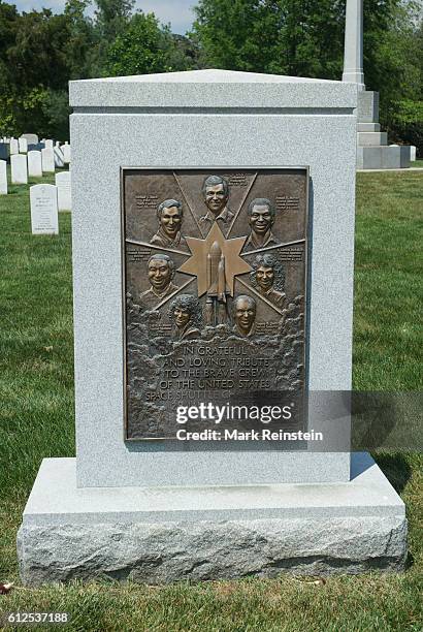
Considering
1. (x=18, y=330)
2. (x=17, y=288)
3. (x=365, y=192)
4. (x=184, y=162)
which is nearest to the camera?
(x=184, y=162)

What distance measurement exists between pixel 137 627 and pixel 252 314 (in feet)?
4.69

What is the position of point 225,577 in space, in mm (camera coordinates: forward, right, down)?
(3936, 63, 1177)

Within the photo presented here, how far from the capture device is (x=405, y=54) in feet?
166

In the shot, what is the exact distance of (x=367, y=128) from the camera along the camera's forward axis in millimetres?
23750

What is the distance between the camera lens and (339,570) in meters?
3.96

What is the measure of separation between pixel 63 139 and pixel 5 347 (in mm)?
39579

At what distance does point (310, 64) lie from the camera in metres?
42.1

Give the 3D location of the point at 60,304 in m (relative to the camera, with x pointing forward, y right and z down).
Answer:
(9.25, -1.60, -0.13)

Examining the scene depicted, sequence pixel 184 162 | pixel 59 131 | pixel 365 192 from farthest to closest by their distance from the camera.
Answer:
pixel 59 131 → pixel 365 192 → pixel 184 162

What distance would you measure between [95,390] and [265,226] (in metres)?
1.09

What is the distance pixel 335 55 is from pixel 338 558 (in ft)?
137

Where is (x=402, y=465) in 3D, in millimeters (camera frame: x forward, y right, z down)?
(5148, 1126, 877)

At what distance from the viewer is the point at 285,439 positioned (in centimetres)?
411

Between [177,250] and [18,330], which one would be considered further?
[18,330]

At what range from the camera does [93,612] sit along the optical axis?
141 inches

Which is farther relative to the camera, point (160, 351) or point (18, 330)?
point (18, 330)

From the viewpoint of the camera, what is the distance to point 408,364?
6.98 meters

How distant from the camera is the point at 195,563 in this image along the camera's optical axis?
3908 millimetres

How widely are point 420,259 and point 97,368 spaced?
8.42m

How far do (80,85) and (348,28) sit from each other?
2236 cm

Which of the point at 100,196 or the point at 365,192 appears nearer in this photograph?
the point at 100,196

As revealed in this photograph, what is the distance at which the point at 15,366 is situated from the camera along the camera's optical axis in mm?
7039
